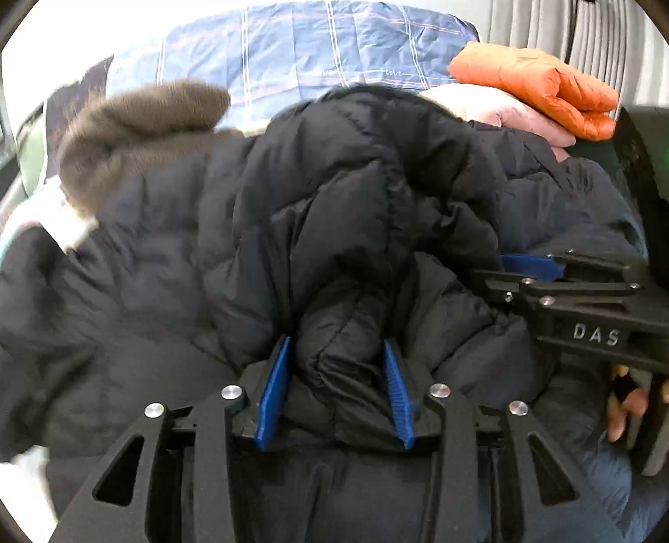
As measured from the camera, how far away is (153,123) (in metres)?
0.225

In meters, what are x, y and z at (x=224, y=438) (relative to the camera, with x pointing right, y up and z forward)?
(-0.027, -0.042, 0.054)

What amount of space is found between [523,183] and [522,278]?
0.389 feet

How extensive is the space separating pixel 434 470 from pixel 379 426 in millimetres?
35

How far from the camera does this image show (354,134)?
115mm

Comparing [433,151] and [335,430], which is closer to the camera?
[335,430]

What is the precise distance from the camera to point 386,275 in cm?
11.7

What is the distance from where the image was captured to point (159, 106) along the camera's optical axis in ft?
0.714

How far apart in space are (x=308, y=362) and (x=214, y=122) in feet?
1.158

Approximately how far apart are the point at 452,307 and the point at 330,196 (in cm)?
7.3

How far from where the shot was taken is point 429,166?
14.4cm

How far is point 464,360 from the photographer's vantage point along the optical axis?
9.7cm

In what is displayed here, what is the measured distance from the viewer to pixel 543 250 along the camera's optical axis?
0.149 m

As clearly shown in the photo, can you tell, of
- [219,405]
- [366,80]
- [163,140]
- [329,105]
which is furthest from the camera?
[366,80]

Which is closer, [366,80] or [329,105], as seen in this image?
[329,105]

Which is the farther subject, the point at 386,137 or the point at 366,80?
the point at 366,80

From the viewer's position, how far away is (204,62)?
23.57 inches

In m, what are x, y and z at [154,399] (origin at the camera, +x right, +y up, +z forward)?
(-0.070, -0.049, 0.078)

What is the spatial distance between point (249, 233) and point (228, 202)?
0.038 m

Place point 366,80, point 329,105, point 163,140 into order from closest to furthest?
1. point 329,105
2. point 163,140
3. point 366,80

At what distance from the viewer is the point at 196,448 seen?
1.95 inches

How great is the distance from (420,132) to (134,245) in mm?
180

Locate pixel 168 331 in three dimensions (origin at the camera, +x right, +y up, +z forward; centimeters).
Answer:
(-7.2, -2.6, 10.0)
